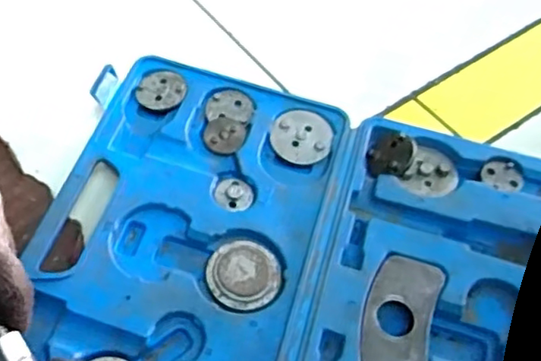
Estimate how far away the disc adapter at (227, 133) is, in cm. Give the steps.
Edges: (202, 135), (247, 135)
True span: about 3.7 cm
Apparent span = 247 - 202 = 45 px
Focal length: about 610 px
Depth = focal length * true span / apparent span = 610 * 3.7 / 45 = 50.2 cm
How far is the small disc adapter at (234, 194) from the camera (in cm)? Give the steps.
Edges: (213, 194), (254, 194)
True span: about 3.2 cm
Apparent span = 254 - 213 = 41 px
Depth = focal length * true span / apparent span = 610 * 3.2 / 41 = 47.6 cm
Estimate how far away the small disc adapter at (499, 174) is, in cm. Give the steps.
Edges: (480, 176), (523, 176)
True span: about 3.5 cm
Apparent span = 523 - 480 = 43 px
Depth = focal length * true span / apparent span = 610 * 3.5 / 43 = 49.7 cm
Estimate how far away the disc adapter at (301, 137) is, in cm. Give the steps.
Edges: (268, 136), (333, 136)
True span: about 5.4 cm
Apparent span = 333 - 268 = 65 px
Depth = focal length * true span / apparent span = 610 * 5.4 / 65 = 50.7 cm
